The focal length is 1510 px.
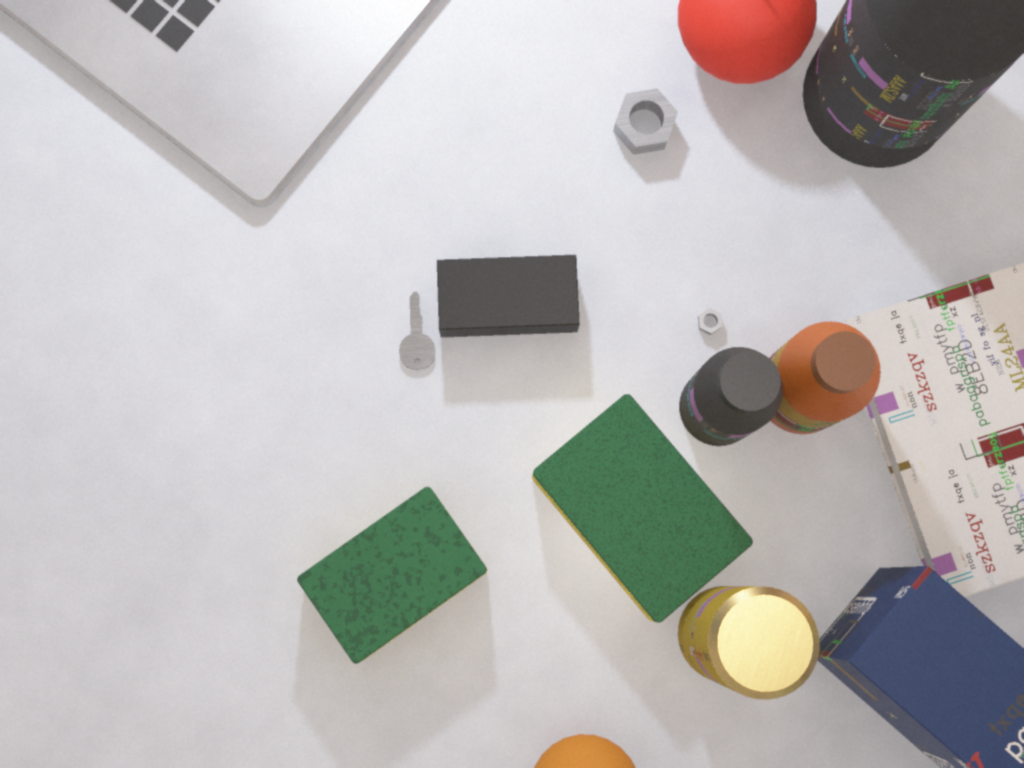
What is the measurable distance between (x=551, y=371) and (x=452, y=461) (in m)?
0.077

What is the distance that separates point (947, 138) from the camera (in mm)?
882

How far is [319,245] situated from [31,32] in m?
0.211

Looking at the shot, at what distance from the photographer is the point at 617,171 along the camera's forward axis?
0.878 metres

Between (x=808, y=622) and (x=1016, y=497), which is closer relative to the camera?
(x=808, y=622)

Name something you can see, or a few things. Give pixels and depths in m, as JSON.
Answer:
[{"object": "box", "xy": [507, 296], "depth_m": 0.840}, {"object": "nut", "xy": [715, 316], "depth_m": 0.863}]

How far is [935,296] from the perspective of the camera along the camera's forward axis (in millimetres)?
847

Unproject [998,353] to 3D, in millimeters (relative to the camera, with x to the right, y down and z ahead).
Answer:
(272, -17, 843)

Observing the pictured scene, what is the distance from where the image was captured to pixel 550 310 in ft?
2.752

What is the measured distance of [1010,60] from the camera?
0.712 m

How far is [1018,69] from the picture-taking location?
2.912 feet

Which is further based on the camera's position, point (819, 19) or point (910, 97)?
point (819, 19)

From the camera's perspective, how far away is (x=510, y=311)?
0.839 meters

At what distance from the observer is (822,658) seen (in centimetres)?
81.4

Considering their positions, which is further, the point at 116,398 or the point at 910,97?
the point at 116,398

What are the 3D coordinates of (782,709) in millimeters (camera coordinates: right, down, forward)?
(151, 181, 838)

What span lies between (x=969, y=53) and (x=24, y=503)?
1.824ft

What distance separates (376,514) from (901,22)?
38.4cm
